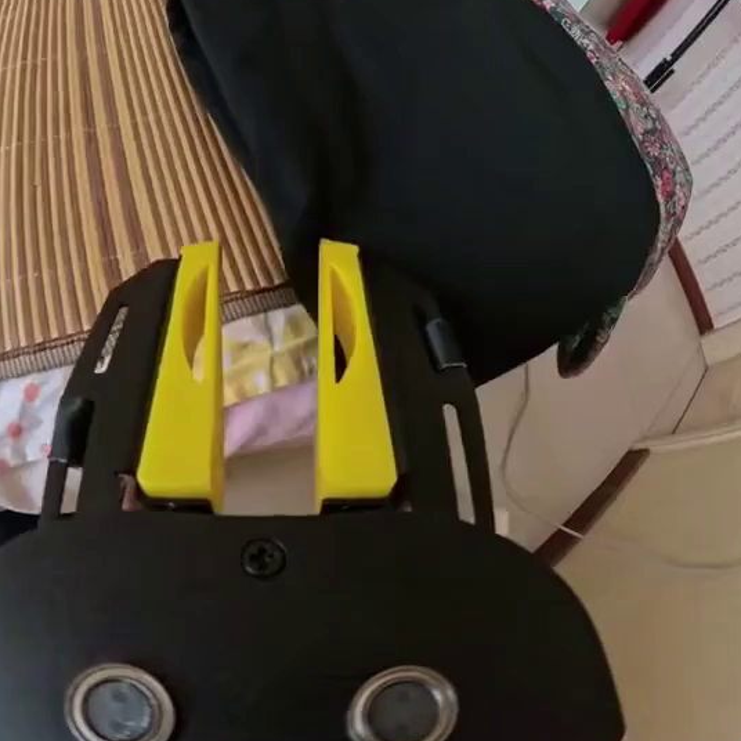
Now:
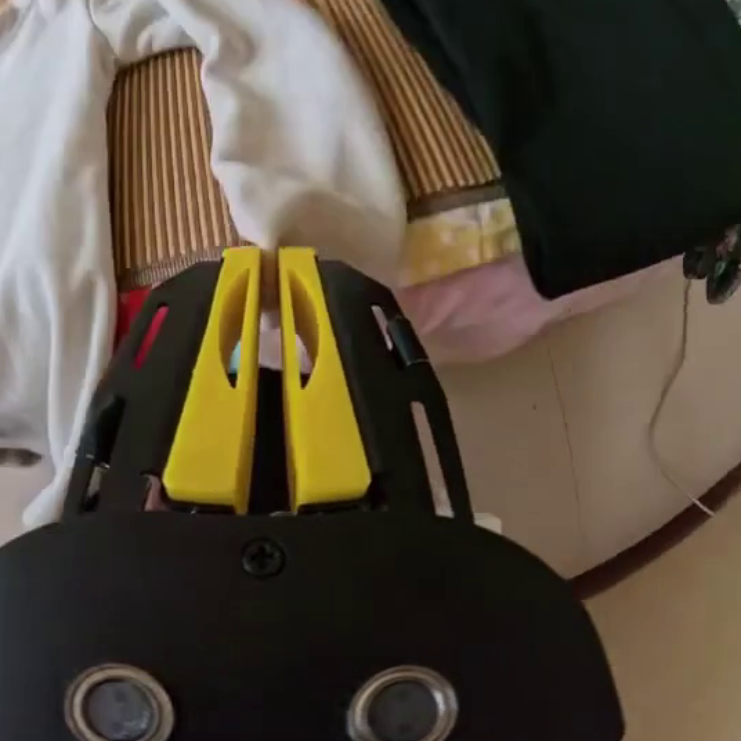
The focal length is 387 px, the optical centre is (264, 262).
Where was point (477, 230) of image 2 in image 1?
[261, 347]
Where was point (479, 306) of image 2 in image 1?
[271, 435]
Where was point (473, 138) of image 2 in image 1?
[263, 227]
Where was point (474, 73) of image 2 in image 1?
[260, 146]
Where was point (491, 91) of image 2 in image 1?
[280, 170]
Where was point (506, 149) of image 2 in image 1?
[295, 248]
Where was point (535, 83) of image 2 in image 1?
[342, 159]
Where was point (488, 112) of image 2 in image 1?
[273, 198]
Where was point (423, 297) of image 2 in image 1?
hidden
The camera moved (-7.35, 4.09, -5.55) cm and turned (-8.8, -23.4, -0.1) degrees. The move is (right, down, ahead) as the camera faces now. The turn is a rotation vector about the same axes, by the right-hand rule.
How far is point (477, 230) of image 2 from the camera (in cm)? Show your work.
In image 1: (261, 347)
Lens distortion: too large to triangulate
Estimated depth ≈ 27.3 cm
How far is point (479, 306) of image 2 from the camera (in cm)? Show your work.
In image 1: (271, 435)
Lens distortion: too large to triangulate
Estimated depth ≈ 29.0 cm
